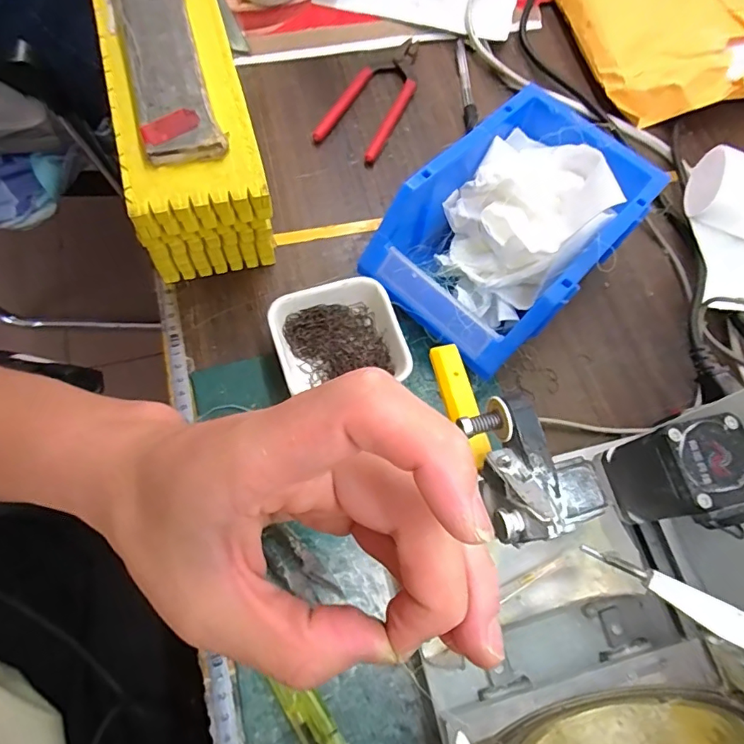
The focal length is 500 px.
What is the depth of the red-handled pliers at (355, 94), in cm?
44.8
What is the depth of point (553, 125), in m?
0.31
